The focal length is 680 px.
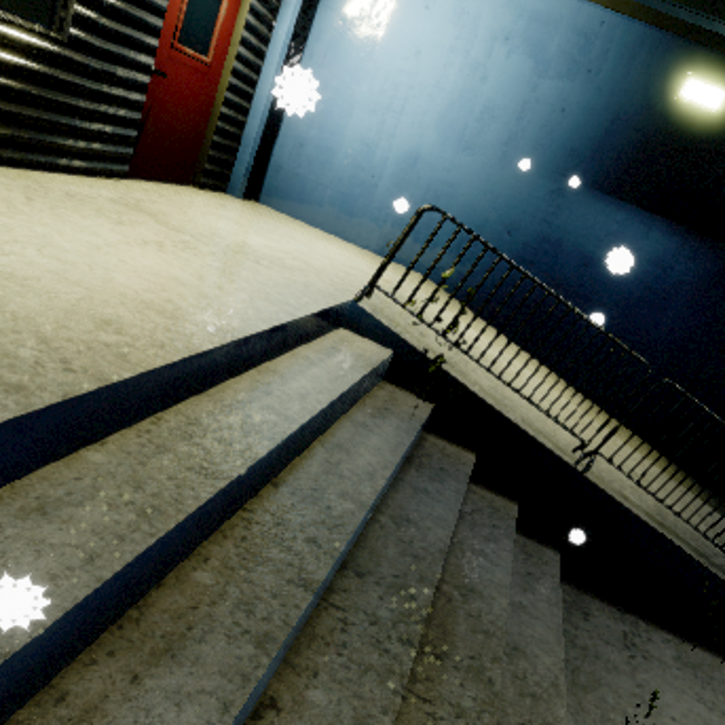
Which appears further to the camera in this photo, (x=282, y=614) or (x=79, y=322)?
(x=79, y=322)

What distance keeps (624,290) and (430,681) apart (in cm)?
657

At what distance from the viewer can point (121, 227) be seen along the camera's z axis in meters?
5.03

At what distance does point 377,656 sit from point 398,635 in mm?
216

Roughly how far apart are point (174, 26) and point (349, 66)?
2635 millimetres

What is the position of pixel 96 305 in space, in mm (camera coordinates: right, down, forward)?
(-1266, -252, 3294)

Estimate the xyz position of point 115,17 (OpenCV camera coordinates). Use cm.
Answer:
(-203, -279, 595)

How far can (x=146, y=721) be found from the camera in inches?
72.0

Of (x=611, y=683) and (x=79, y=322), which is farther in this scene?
(x=611, y=683)

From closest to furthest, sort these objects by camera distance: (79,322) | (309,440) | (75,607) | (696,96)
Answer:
(75,607)
(79,322)
(309,440)
(696,96)

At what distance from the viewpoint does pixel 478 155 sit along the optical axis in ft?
28.5

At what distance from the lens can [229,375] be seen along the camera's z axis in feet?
12.2

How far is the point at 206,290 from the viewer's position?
4.29m

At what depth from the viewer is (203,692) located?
2.00 metres

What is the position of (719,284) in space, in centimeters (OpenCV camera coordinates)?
(432, -90, 822)

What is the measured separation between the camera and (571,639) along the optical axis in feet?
16.0

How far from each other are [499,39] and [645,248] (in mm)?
3030

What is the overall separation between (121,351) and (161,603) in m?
1.10

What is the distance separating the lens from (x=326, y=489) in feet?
11.7

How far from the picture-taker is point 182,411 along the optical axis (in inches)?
125

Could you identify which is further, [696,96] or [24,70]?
[696,96]

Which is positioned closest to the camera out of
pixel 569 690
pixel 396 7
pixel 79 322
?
pixel 79 322

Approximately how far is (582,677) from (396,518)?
6.03 ft
